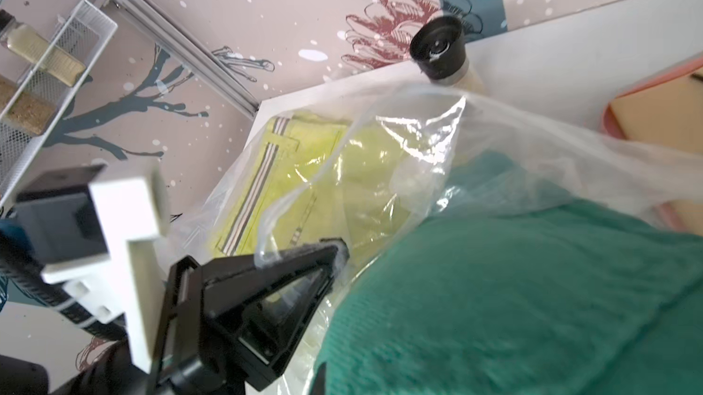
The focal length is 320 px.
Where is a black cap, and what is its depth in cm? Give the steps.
Location: (436, 46)
Edges: (424, 25), (459, 68)
Size in the image = √((459 - 424)² + (68 - 25)²) = 55 px
Physical size ≈ 6.6 cm
Depth = focal length · physical size / size in the image = 320 · 6.6 / 55 = 38.4 cm
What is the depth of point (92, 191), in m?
0.126
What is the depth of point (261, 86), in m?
0.811
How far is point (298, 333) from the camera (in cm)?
19.3
